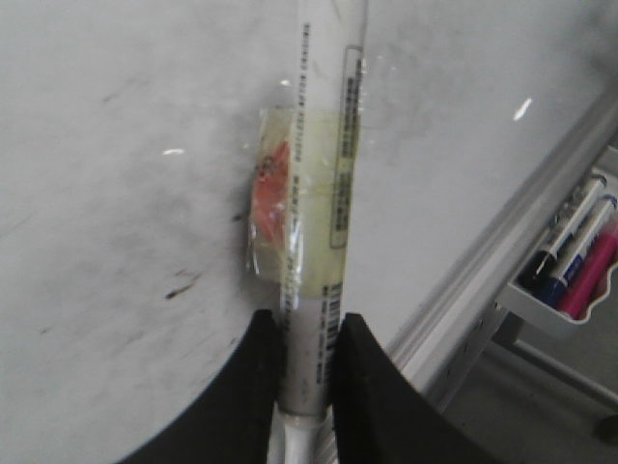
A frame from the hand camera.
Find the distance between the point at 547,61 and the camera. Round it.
about 9 inches

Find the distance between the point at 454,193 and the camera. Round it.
about 7 inches

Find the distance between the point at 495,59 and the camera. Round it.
about 8 inches

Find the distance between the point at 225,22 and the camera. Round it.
about 5 inches

